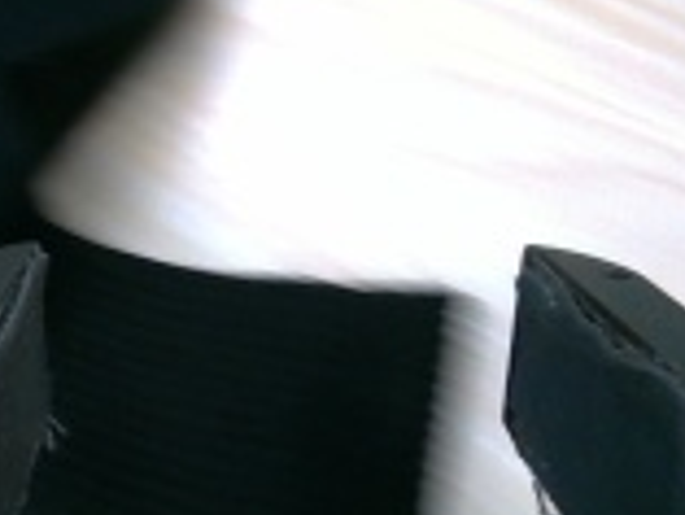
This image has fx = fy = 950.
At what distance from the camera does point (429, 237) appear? 0.188 metres
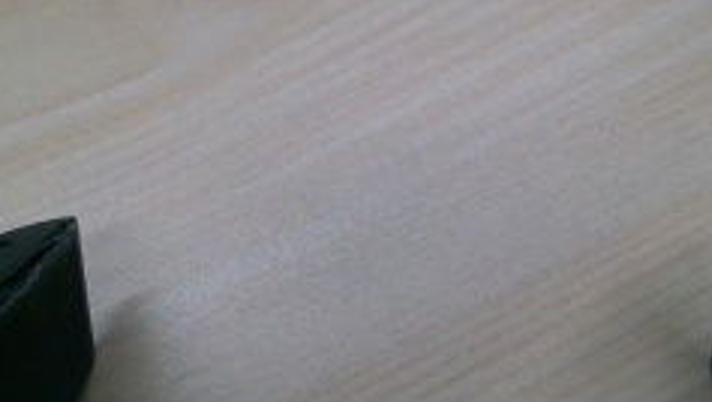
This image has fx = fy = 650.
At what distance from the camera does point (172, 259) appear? 0.107 metres
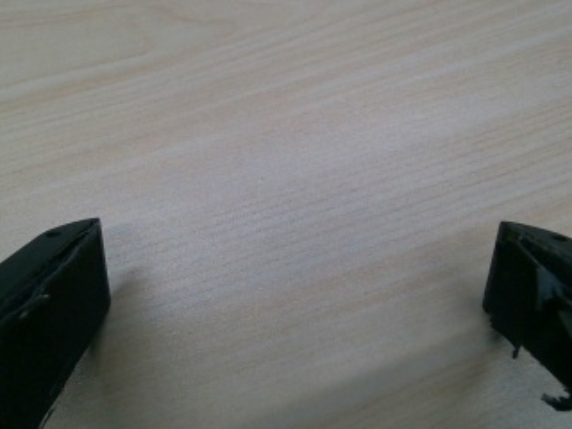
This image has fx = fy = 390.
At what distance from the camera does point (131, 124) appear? 0.123 metres
